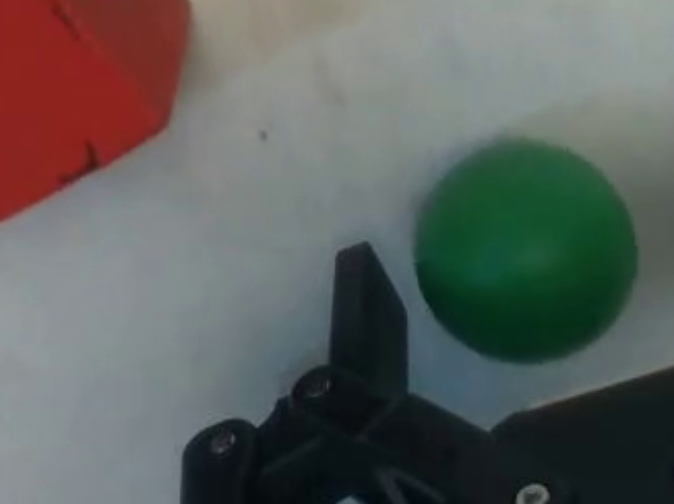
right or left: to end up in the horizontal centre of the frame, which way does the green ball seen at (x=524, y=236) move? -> left
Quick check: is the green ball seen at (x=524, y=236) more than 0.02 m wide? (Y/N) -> Y
